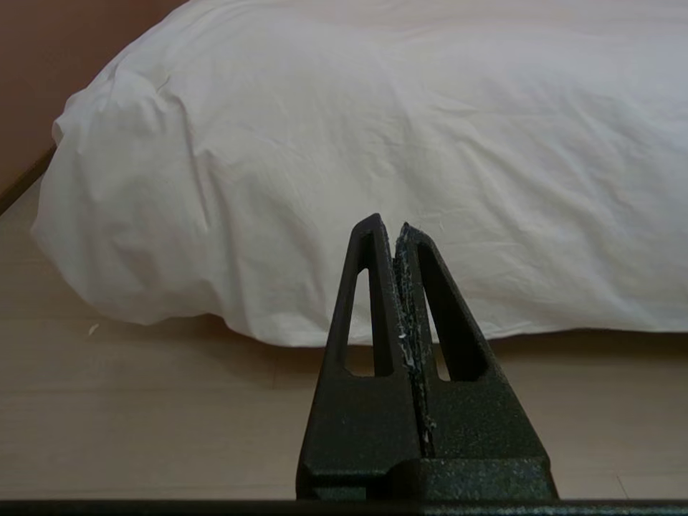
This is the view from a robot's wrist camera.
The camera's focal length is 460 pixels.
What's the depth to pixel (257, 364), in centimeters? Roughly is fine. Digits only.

96

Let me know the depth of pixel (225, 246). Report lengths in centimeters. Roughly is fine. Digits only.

70

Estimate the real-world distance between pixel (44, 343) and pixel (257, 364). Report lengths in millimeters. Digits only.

465

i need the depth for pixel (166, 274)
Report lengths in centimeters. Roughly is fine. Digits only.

74

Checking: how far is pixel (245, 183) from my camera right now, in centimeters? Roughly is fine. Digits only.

66

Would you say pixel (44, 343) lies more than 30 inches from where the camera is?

Yes.

